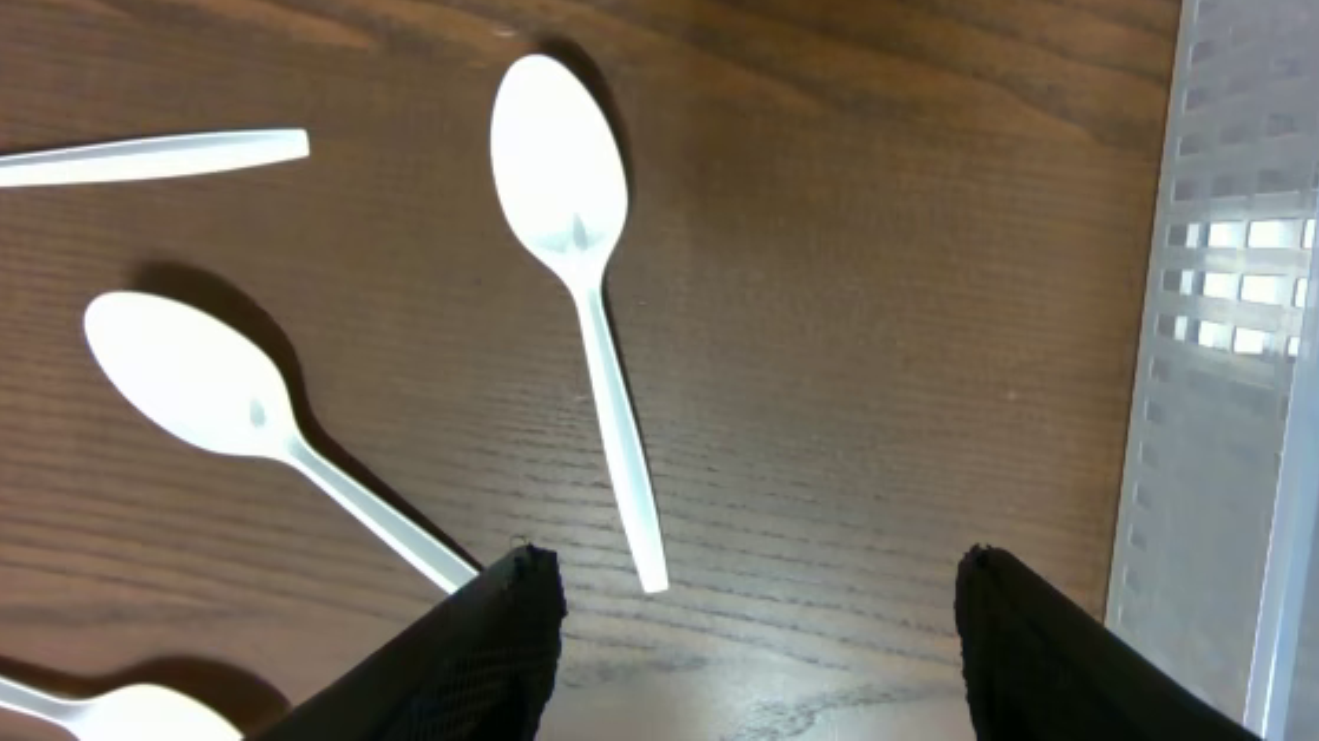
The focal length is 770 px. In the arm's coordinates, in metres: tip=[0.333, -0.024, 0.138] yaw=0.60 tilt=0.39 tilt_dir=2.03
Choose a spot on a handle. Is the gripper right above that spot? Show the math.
Handle: at (612, 399)
Spot straight below the gripper: (723, 390)
Gap right in the image ≈ -0.035 m
Gap up in the image ≈ -0.003 m
Image right, in the arm's axes = (cos(yaw), sin(yaw)) = (cos(0.60), sin(0.60)) = (0.825, 0.565)
Image up, in the arm's axes = (-sin(yaw), cos(yaw)) = (-0.565, 0.825)
Move = gap right × image right + gap up × image up = -0.035 × (0.825, 0.565) + (-0.003) × (-0.565, 0.825) = (-0.027, -0.022) m
New position = tip + move = (0.333, -0.024) + (-0.027, -0.022) = (0.306, -0.046) m
Length of the move = √((-0.027)² + (-0.022)²) = 0.035 m
Lined up (within 0.02 m)? 0.035 ≥ 0.02, so no
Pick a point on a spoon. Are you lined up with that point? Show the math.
Spoon: at (553, 152)
Spot straight below the gripper: (723, 390)
Gap right in the image ≈ -0.050 m
Gap up in the image ≈ 0.073 m
Image right, in the arm's axes = (cos(yaw), sin(yaw)) = (cos(0.60), sin(0.60)) = (0.825, 0.565)
Image up, in the arm's axes = (-sin(yaw), cos(yaw)) = (-0.565, 0.825)
Move = gap right × image right + gap up × image up = -0.050 × (0.825, 0.565) + 0.073 × (-0.565, 0.825) = (-0.082, 0.032) m
New position = tip + move = (0.333, -0.024) + (-0.082, 0.032) = (0.251, 0.008) m
Length of the move = √((-0.082)² + 0.032²) = 0.088 m
Lined up (within 0.02 m)? 0.088 ≥ 0.02, so no
